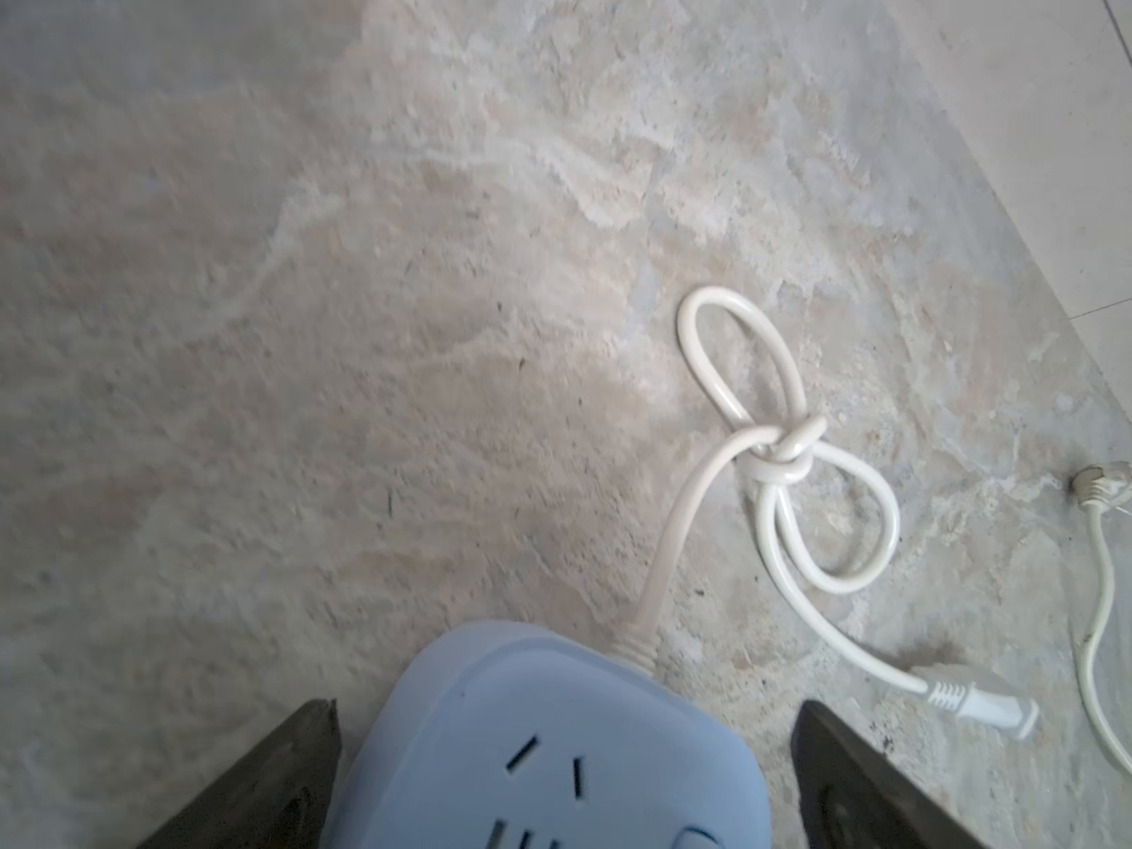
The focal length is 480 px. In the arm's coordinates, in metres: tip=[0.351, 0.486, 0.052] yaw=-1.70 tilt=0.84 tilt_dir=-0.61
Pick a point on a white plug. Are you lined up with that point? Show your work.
White plug: pixel (1102, 483)
Where the gripper would land if lowered straight down: (559, 722)
Offset right in the image ~ 0.424 m
Offset up in the image ~ 0.089 m
Image right, in the arm's axes = (cos(yaw), sin(yaw)) = (cos(-1.70), sin(-1.70)) = (-0.129, -0.992)
Image up, in the arm's axes = (-sin(yaw), cos(yaw)) = (0.992, -0.129)
Move = offset right * image right + offset up * image up = 0.424 * (-0.129, -0.992) + 0.089 * (0.992, -0.129) = (0.034, -0.432) m
New position = tip + move = (0.351, 0.486) + (0.034, -0.432) = (0.385, 0.054) m
Length of the move = sqrt(0.034**2 + (-0.432)**2) = 0.433 m
Lined up (within 0.02 m)? 0.433 >= 0.02, so no
